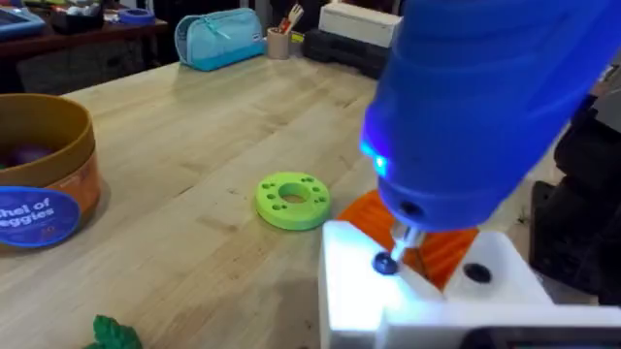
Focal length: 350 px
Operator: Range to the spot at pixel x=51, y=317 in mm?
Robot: about 285 millimetres
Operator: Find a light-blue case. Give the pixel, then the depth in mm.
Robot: x=218, y=39, 736 millimetres
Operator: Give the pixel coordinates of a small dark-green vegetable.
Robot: x=114, y=333
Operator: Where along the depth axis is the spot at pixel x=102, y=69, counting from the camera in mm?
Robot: about 2384 millimetres
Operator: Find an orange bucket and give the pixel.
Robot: x=44, y=174
